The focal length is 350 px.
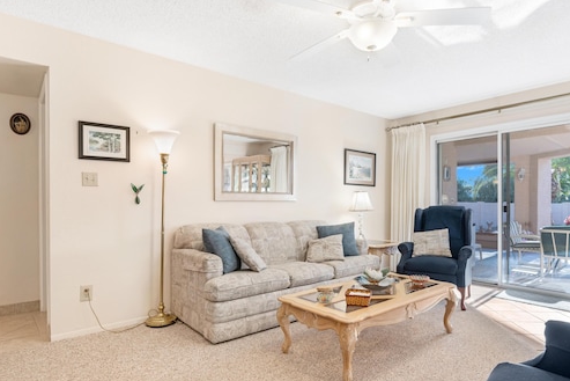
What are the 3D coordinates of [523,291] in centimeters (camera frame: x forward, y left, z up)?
(424, -299, -126)

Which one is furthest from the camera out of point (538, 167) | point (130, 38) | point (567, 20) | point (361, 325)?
point (538, 167)

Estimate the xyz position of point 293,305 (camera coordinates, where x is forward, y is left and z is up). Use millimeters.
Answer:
(2435, -60, -795)

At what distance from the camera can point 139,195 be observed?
10.9 feet

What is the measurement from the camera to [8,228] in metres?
3.69

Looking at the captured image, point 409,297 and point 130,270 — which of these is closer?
point 409,297

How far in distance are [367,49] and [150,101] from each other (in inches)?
83.9

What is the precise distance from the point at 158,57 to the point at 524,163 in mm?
4497

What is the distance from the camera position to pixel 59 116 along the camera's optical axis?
2.95 meters

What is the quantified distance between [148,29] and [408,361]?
322cm

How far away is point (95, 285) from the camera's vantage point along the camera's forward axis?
3.07 m

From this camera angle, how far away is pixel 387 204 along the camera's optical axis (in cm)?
573

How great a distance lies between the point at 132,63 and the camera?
130 inches

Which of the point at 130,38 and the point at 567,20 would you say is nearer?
the point at 567,20

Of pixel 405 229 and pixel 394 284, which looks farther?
pixel 405 229

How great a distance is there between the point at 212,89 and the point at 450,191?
3703 mm

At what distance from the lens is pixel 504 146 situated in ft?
14.8

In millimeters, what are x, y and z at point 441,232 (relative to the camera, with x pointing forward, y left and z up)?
(4027, -1840, -489)

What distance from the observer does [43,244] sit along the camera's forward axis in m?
3.75

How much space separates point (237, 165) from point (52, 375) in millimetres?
2412

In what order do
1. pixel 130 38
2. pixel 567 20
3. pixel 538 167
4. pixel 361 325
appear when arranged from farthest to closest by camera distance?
1. pixel 538 167
2. pixel 130 38
3. pixel 567 20
4. pixel 361 325

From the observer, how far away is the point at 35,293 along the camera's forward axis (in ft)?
12.5

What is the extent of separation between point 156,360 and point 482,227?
14.2 ft
